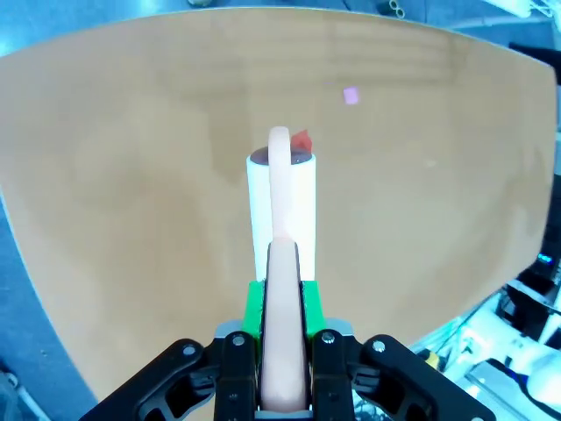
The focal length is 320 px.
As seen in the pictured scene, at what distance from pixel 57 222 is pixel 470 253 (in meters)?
0.702

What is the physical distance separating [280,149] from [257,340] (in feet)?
0.317

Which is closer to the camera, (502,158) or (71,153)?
(71,153)

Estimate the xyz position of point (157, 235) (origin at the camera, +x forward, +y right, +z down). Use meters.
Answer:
(0.336, -0.136, 0.022)

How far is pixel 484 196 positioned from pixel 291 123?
442 mm

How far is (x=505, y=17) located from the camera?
0.820 meters

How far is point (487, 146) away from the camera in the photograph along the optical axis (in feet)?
1.673

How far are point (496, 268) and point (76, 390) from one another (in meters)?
1.823

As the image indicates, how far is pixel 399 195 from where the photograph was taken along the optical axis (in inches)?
17.72

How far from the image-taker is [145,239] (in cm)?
33.2

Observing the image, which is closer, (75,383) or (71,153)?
(71,153)

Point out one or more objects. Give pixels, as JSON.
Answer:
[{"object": "red fleck", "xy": [302, 141]}]

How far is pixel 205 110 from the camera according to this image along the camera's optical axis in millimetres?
317

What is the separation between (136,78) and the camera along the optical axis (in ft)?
0.920

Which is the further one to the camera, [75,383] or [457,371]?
[75,383]

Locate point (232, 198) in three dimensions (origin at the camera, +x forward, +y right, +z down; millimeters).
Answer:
(357, -54, -19)

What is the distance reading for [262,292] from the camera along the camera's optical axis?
14.1 cm

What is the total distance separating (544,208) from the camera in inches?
27.91
